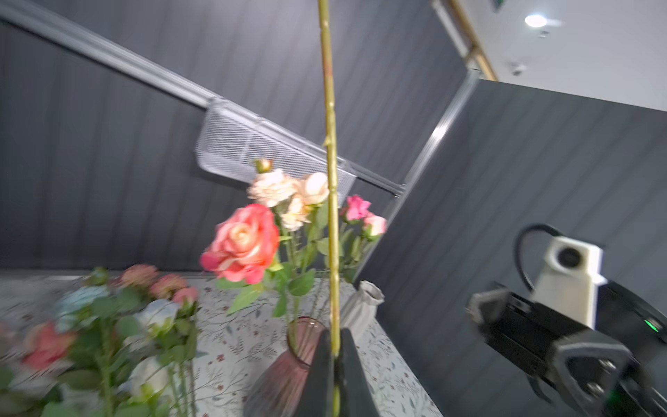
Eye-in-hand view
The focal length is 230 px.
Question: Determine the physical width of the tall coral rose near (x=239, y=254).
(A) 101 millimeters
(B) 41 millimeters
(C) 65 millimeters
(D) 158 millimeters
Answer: C

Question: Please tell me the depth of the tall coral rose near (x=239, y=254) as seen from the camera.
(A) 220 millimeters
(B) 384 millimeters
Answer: A

